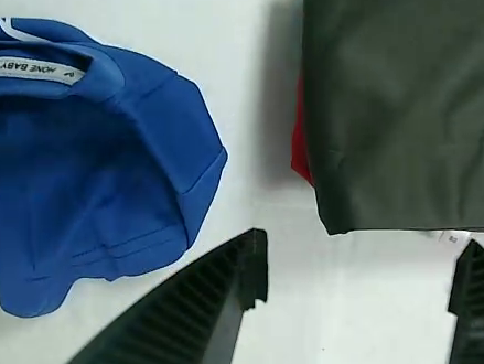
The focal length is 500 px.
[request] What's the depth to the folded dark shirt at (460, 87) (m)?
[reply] 0.246 m
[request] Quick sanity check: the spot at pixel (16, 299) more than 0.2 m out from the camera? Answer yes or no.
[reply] yes
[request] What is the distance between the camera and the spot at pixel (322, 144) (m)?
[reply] 0.241 m
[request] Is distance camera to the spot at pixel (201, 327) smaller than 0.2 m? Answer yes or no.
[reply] yes
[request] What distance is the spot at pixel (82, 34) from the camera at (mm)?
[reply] 279 mm
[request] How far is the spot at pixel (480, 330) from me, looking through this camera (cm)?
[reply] 8.9 cm
